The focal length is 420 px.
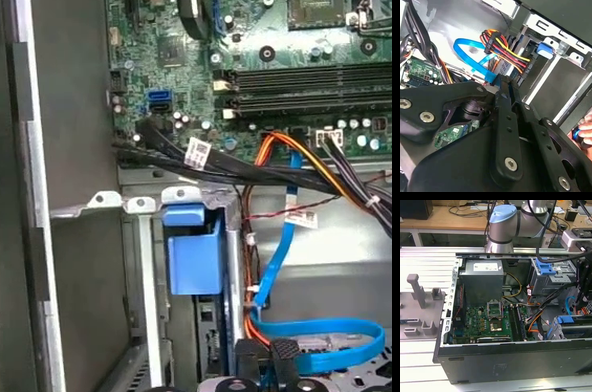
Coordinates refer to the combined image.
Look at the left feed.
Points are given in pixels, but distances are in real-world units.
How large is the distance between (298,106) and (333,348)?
190 mm

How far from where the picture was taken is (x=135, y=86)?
1.066 feet

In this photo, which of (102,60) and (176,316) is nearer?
(176,316)

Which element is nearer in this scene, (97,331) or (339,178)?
(339,178)

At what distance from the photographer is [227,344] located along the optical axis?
0.194m

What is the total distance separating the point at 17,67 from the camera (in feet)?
0.581

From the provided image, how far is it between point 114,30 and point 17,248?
0.204 m

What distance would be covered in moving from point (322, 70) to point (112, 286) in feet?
0.729

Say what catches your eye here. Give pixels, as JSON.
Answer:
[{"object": "blue data cable", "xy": [337, 361]}]

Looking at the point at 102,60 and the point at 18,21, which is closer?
the point at 18,21

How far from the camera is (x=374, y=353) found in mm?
175

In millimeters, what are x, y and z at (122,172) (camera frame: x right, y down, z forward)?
(-57, -19, 341)

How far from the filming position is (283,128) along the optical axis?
304 mm

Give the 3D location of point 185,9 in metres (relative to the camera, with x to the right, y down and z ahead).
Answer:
(-0.006, -0.111, 0.249)

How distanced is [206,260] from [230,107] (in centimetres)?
14.9

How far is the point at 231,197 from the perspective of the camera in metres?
0.237

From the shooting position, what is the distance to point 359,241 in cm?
32.4

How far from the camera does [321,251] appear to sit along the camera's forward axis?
32.9 centimetres
